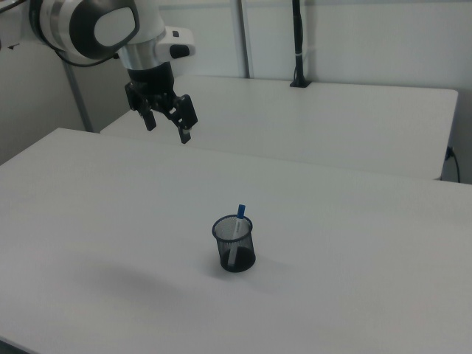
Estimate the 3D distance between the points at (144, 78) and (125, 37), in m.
0.112
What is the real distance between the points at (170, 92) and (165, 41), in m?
0.099
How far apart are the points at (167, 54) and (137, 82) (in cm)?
7.7
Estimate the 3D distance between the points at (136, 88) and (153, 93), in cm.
3.4
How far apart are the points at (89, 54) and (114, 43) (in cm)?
3.9
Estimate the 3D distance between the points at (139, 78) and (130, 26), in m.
0.120
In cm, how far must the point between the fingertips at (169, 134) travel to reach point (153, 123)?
4.6
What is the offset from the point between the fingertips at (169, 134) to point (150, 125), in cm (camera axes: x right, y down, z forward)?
-4.0, -2.0, 1.0
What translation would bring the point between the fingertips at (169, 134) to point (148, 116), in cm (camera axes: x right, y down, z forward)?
-4.1, -3.5, -0.1
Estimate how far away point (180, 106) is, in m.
0.792
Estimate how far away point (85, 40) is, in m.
0.625
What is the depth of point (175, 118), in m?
0.825
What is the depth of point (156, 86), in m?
0.778
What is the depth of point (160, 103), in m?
0.815
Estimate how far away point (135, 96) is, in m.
0.866
